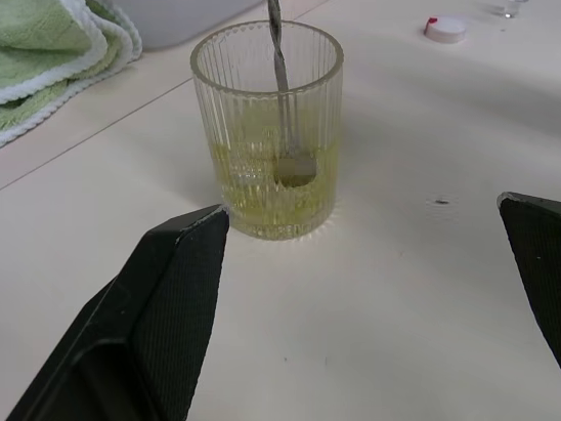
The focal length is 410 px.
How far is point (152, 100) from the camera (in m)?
0.31
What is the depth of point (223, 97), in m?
0.16
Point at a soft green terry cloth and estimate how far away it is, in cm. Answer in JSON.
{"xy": [67, 39], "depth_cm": 28.2}
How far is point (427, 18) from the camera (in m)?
0.42
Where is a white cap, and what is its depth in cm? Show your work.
Pixel: (442, 29)
Endpoints: (425, 30), (465, 30)
Span in pixels = 465 - 425 = 40 px
Actual span ≈ 3.8 cm
Distance from the camera = focal length · actual span / span in pixels = 410 · 3.8 / 40 = 39.0 cm
